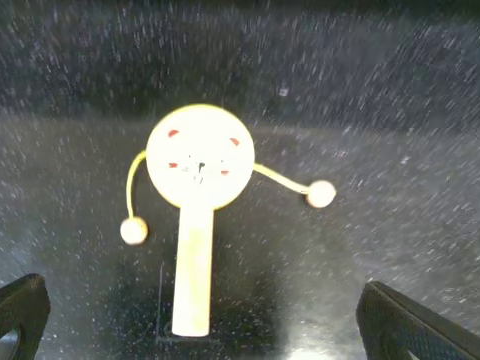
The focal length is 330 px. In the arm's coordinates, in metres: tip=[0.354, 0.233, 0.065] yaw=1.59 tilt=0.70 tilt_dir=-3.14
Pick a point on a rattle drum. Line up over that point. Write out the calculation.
Rattle drum: pixel (199, 160)
Where the gripper would land: (203, 275)
Offset right in the picture ~ -0.003 m
Offset up in the picture ~ 0.051 m
Picture right, in the arm's axes = (cos(yaw), sin(yaw)) = (cos(1.59), sin(1.59)) = (-0.019, 1.000)
Picture up, in the arm's axes = (-sin(yaw), cos(yaw)) = (-1.000, -0.019)
Move = offset right * picture right + offset up * picture up = -0.003 * (-0.019, 1.000) + 0.051 * (-1.000, -0.019) = (-0.051, -0.004) m
New position = tip + move = (0.354, 0.233) + (-0.051, -0.004) = (0.303, 0.229) m
Length of the move = sqrt((-0.051)**2 + (-0.004)**2) = 0.051 m
Lined up to begin with (within 0.02 m)? 0.051 >= 0.02, so no
